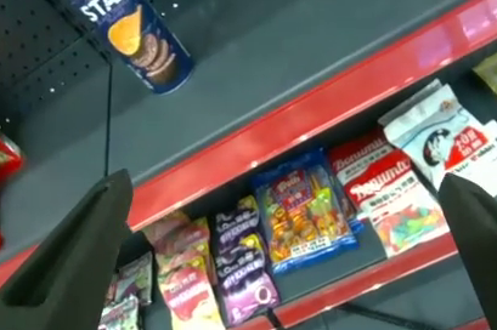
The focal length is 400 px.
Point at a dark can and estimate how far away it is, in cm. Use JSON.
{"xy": [108, 0], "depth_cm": 39.2}
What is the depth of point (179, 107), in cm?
45.4
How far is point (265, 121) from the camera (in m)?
0.377
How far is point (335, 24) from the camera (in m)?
0.394
